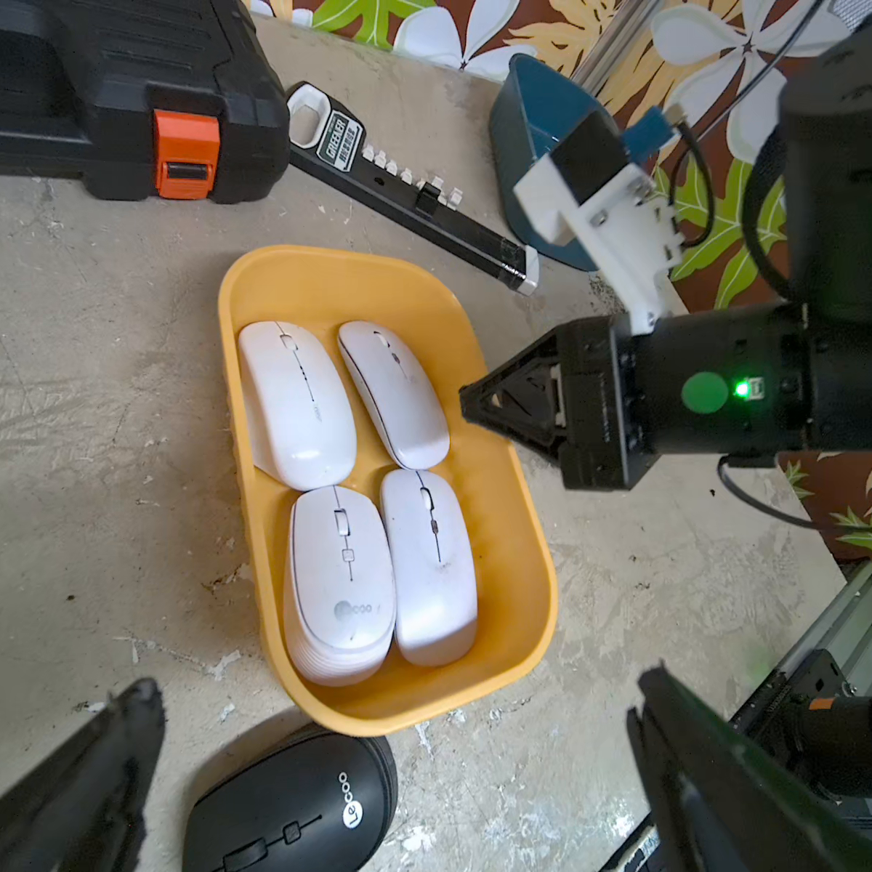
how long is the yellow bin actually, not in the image Looks like 24.6 cm.
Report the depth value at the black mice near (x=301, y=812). Looks like 21.1 cm.
